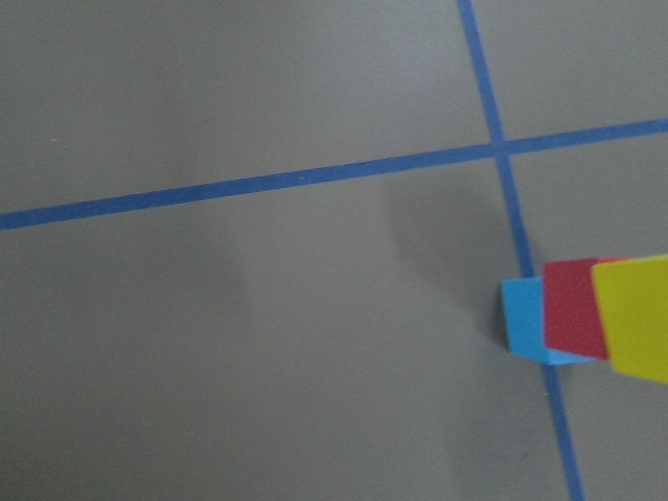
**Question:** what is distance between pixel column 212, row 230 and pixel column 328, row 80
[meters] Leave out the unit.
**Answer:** 0.127

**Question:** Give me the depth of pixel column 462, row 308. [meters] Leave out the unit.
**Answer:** 0.324

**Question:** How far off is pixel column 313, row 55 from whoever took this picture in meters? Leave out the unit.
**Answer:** 0.327

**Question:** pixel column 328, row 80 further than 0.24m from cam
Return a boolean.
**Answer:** True

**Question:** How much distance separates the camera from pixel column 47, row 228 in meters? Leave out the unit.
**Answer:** 0.308

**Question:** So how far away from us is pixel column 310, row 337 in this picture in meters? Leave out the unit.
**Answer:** 0.315

